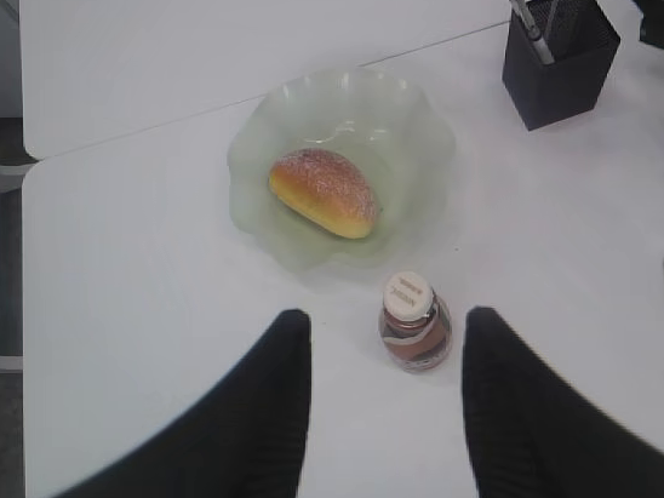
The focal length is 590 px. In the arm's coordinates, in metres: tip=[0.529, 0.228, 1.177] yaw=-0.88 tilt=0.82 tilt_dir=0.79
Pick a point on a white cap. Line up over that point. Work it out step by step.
White cap: pixel (407, 298)
Spot straight below the gripper: (432, 450)
Error right in the image ~ -0.009 m
Error up in the image ~ 0.082 m
Image right, in the arm's axes = (cos(yaw), sin(yaw)) = (cos(-0.88), sin(-0.88)) = (0.637, -0.771)
Image up, in the arm's axes = (-sin(yaw), cos(yaw)) = (0.771, 0.637)
Move = error right * image right + error up * image up = -0.009 * (0.637, -0.771) + 0.082 * (0.771, 0.637) = (0.057, 0.059) m
Goal = tip + move = (0.529, 0.228) + (0.057, 0.059) = (0.586, 0.287) m
Length of the move = sqrt(0.057**2 + 0.059**2) = 0.082 m
Already lined up (within 0.02 m)? 0.082 >= 0.02, so no
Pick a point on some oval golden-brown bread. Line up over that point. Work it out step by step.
Oval golden-brown bread: pixel (319, 183)
Spot straight below the gripper: (432, 450)
Error right in the image ~ -0.093 m
Error up in the image ~ 0.218 m
Image right, in the arm's axes = (cos(yaw), sin(yaw)) = (cos(-0.88), sin(-0.88)) = (0.637, -0.771)
Image up, in the arm's axes = (-sin(yaw), cos(yaw)) = (0.771, 0.637)
Move = error right * image right + error up * image up = -0.093 * (0.637, -0.771) + 0.218 * (0.771, 0.637) = (0.109, 0.211) m
Goal = tip + move = (0.529, 0.228) + (0.109, 0.211) = (0.638, 0.439) m
Length of the move = sqrt(0.109**2 + 0.211**2) = 0.237 m
Already lined up (within 0.02 m)? 0.237 >= 0.02, so no
